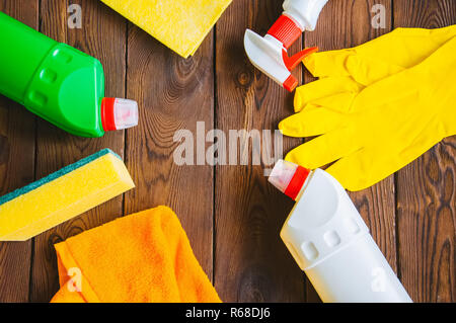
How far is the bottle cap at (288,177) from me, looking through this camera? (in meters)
Roughly 0.710 meters from the viewpoint.
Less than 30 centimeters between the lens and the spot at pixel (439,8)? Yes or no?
No
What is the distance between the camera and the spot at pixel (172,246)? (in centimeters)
73.8 centimeters from the camera.
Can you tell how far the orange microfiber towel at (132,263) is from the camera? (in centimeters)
Looks like 72.3 centimeters.
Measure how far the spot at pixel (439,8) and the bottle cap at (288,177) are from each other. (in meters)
Close to 0.292 meters.
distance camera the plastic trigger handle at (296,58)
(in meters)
Somewhere near 0.729 meters.
